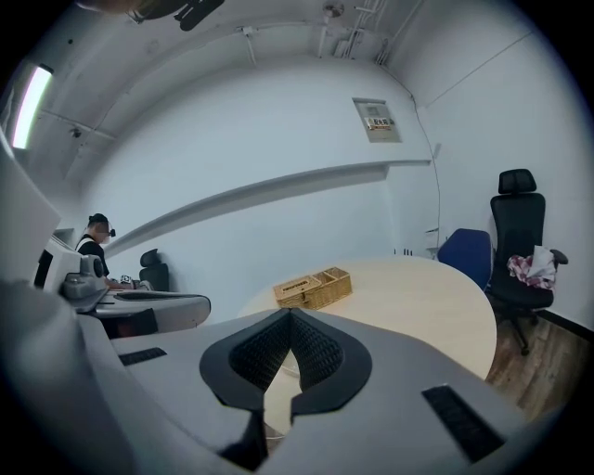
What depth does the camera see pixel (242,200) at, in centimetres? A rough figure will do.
approximately 121 centimetres

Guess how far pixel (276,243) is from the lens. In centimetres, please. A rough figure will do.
approximately 126 centimetres

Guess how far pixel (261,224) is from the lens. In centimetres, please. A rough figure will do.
approximately 124 centimetres

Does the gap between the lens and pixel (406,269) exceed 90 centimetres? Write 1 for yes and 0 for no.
0

